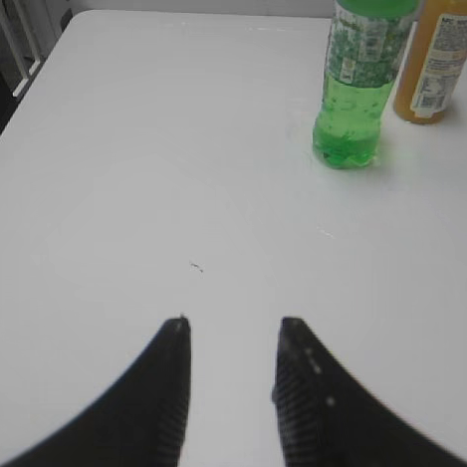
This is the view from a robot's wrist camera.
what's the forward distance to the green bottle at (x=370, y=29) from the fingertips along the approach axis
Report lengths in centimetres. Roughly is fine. 28
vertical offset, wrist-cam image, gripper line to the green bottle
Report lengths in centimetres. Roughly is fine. 8 up
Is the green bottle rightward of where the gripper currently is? Yes
